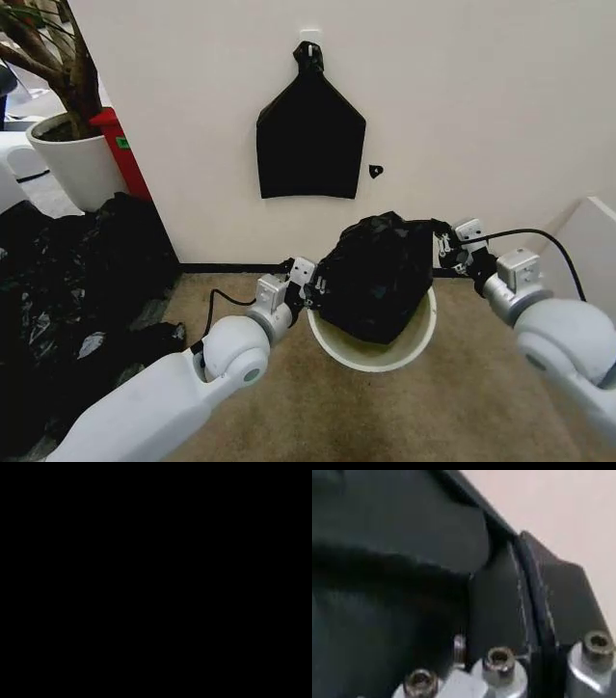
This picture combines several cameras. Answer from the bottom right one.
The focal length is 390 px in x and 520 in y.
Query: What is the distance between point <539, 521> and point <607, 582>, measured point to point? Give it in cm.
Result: I'd say 9.6 cm.
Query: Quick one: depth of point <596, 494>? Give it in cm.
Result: Around 41.1 cm.
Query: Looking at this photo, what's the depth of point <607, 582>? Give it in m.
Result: 0.449 m, roughly.
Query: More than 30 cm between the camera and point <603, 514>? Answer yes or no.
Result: yes
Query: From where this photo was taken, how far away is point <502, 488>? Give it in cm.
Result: Approximately 45.0 cm.
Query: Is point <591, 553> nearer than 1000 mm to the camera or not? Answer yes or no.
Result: yes
